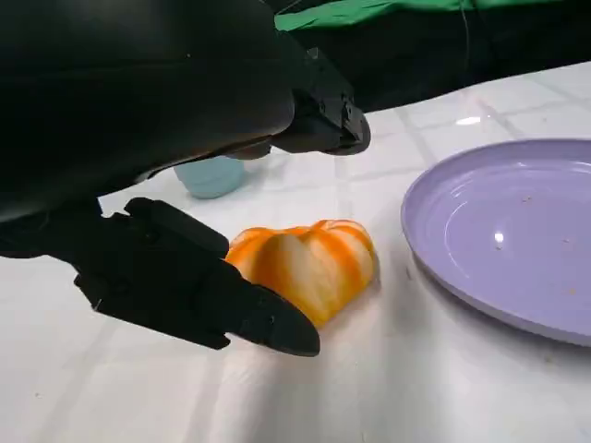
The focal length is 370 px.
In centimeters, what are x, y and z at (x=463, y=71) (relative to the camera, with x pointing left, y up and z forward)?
(-29.7, 27.8, 65.8)

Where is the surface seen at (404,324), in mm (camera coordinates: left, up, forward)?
(-60, -59, 212)

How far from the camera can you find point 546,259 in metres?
0.22

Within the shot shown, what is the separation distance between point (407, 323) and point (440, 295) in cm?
3.0

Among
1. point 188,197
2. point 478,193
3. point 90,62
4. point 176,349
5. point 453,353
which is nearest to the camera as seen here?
point 90,62

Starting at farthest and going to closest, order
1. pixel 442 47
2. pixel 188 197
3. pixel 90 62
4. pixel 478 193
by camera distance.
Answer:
pixel 442 47, pixel 188 197, pixel 478 193, pixel 90 62

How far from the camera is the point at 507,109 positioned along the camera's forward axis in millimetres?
421

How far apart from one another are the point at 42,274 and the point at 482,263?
0.38 metres

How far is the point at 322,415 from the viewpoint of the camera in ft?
0.59

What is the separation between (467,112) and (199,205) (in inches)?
13.17

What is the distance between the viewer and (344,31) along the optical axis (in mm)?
634

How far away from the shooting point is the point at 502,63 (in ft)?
2.12

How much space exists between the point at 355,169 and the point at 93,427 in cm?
30.1

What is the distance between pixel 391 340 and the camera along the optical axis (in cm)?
20.5

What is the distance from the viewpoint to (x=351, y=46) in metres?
0.65

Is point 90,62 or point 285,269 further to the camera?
point 285,269

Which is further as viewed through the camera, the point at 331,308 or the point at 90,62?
the point at 331,308

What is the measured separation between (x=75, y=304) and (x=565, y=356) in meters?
0.33

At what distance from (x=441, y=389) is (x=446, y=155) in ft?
0.82

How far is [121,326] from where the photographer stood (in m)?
0.26

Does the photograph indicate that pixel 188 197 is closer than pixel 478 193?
No

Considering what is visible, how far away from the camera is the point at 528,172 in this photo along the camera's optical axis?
0.29 meters

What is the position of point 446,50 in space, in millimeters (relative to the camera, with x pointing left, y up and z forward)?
(-260, 309, 642)
